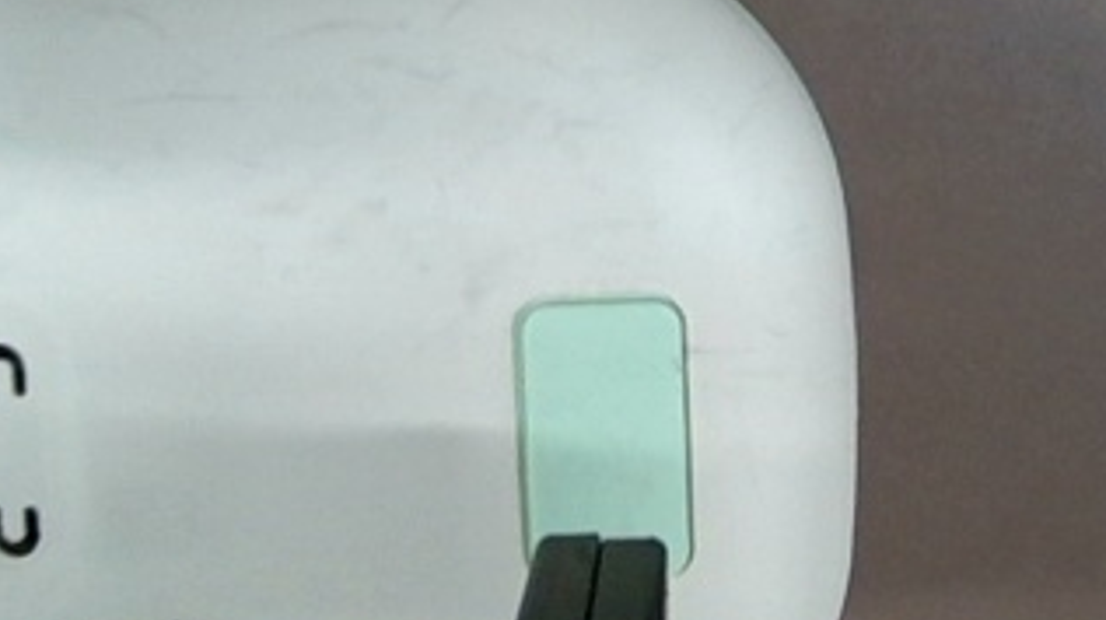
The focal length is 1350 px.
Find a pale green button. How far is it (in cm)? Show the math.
Location: (600, 359)
Edge pixels: (521, 437), (689, 433)
Span in the image = sqrt((689 - 521)^2 + (437 - 433)^2) = 168 px
Real span ≈ 2.6 cm
Distance = focal length * real span / span in the image = 1350 * 2.6 / 168 = 20.9 cm
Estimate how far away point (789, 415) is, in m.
0.21
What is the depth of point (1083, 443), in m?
0.39
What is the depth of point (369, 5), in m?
0.21
